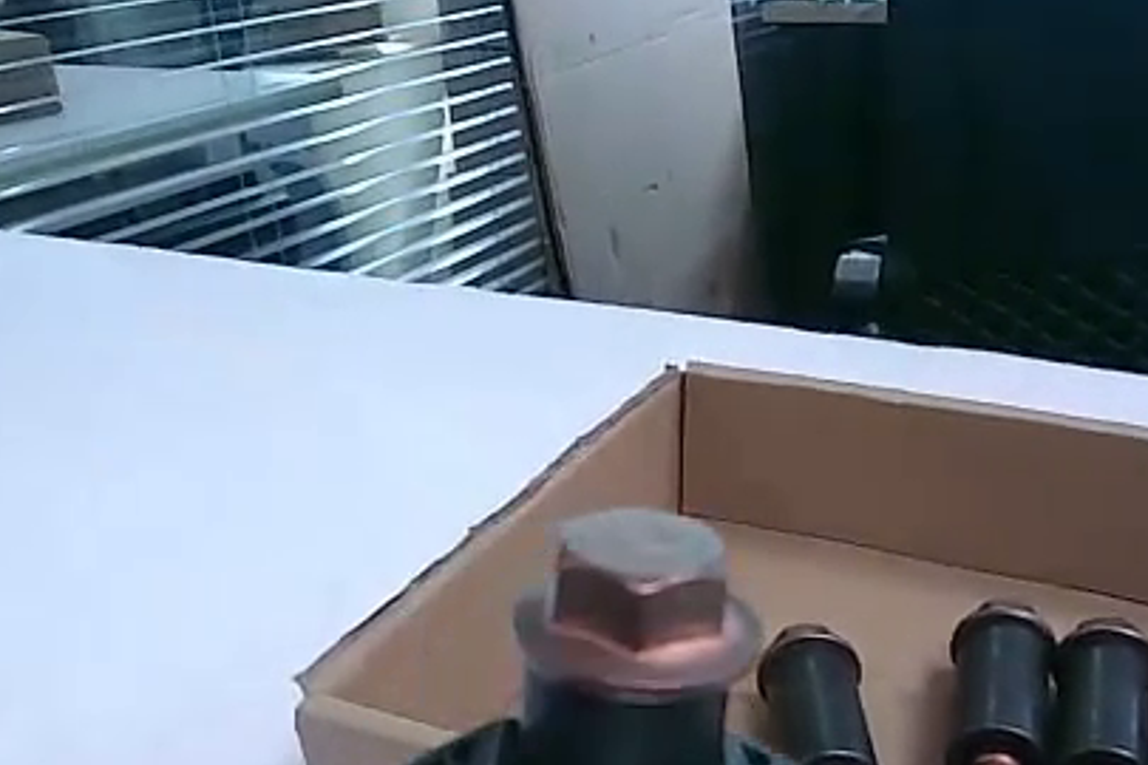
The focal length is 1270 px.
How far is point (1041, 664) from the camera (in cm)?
24.1
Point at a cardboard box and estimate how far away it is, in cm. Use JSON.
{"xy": [877, 514], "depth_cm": 30.5}
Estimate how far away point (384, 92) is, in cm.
102.4
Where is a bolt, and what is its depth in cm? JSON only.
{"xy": [1004, 644], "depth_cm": 24.4}
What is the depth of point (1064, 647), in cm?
24.4
